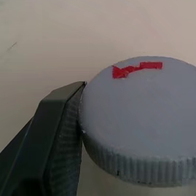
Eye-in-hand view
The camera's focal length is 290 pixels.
Give me the range from the camera to the spot at (131, 116).
A. 309 mm
B. 608 mm
C. 157 mm
D. 80 mm
Answer: D.
What is the depth value of the lid @ (158, 116)?
A. 78 mm
B. 209 mm
C. 128 mm
Answer: A.
Tell me how far into the scene the spot at (191, 161) sits, measured from the camera.
A. 131 mm
B. 488 mm
C. 253 mm
D. 68 mm
Answer: D.
How much distance lies between the lid @ (158, 116) and the spot at (175, 74), point to point?
A. 19 mm
B. 36 mm
Answer: A.
